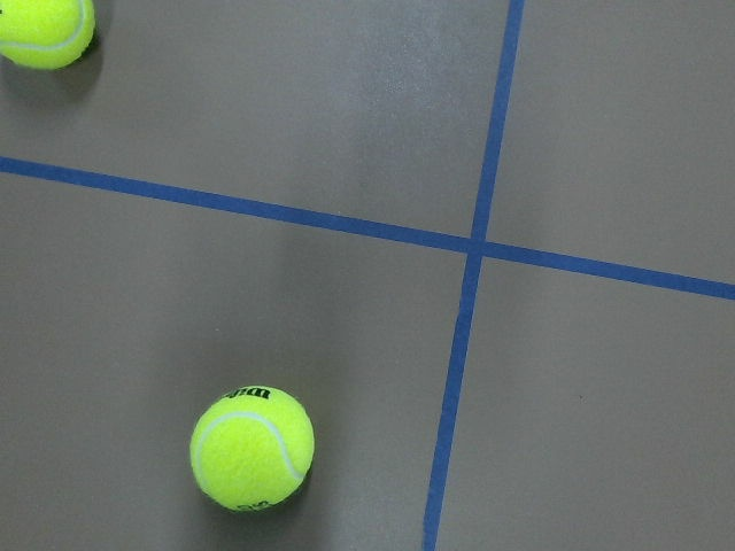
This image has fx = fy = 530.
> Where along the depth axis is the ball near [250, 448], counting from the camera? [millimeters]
Its depth is about 280 millimeters.
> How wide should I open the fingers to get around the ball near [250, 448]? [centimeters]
It measures about 7 centimeters.
